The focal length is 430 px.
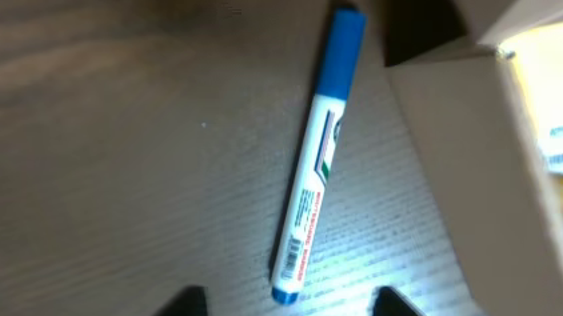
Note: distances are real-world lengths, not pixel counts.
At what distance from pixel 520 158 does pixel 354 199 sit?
0.10m

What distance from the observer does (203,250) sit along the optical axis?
0.22m

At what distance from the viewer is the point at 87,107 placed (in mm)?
203

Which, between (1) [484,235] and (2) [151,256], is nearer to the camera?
(1) [484,235]

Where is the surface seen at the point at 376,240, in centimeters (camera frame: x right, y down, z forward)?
(4.8, 4.2, 22.0)

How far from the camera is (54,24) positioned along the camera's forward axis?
19.6 centimetres

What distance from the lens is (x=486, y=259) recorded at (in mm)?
183

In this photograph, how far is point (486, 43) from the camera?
0.11 meters

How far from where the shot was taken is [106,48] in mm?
199

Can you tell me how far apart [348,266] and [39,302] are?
15.7 cm

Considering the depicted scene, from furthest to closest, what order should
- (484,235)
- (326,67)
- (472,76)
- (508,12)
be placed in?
1. (326,67)
2. (484,235)
3. (472,76)
4. (508,12)

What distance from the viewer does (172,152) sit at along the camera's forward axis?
0.21m

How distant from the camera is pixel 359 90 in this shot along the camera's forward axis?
20.7 centimetres

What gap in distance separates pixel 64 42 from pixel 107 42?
0.76 inches

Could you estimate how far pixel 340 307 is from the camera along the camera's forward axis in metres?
0.23

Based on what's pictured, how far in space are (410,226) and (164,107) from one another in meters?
0.14

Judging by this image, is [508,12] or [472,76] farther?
[472,76]

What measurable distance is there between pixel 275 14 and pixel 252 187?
0.08m

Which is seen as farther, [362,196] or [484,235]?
[362,196]

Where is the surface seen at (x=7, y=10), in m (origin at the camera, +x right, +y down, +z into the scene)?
(-0.124, -0.067, 0.194)

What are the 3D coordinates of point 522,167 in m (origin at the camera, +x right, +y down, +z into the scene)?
(0.068, 0.003, 0.122)

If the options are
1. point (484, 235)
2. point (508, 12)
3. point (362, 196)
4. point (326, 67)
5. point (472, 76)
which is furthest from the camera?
point (362, 196)

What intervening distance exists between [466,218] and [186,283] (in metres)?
0.14
